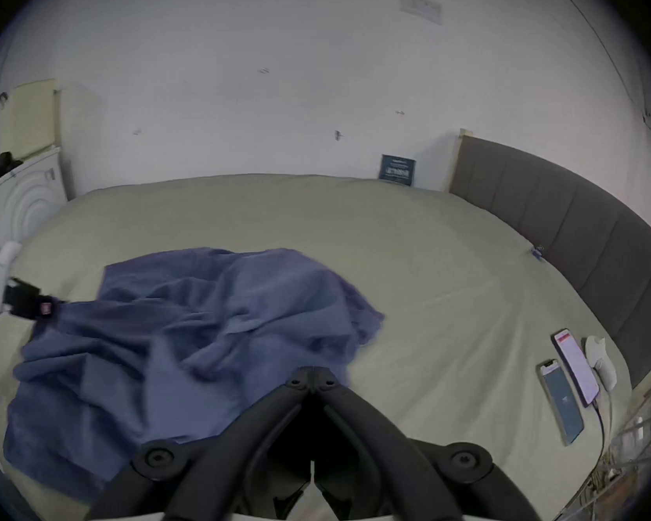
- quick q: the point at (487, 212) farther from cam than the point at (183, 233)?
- Yes.
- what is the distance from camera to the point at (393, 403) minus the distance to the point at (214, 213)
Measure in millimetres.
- Roughly -295 mm.
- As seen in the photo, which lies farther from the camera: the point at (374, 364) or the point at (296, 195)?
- The point at (296, 195).
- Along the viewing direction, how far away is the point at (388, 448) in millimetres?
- Roughly 46 mm.
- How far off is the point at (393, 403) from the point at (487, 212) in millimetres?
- Roughly 771 mm.
